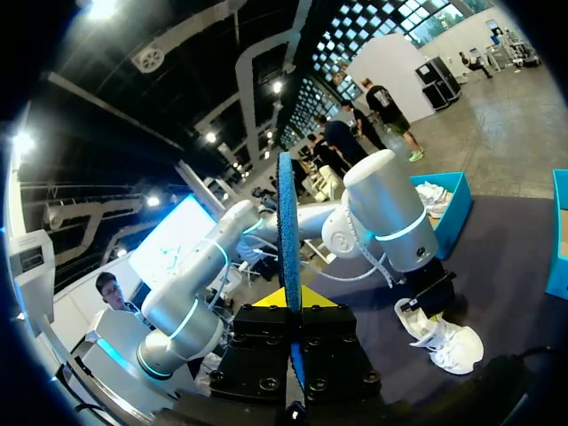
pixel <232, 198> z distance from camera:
636 cm
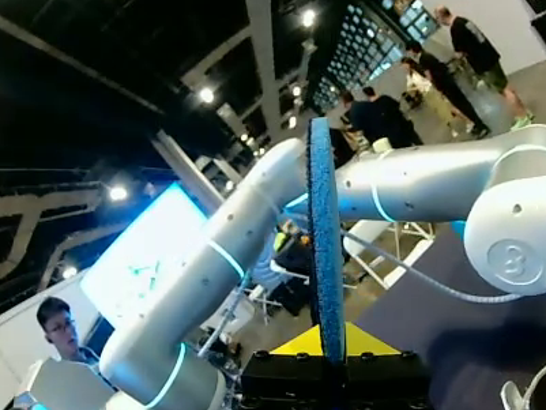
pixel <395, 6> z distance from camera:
497 cm
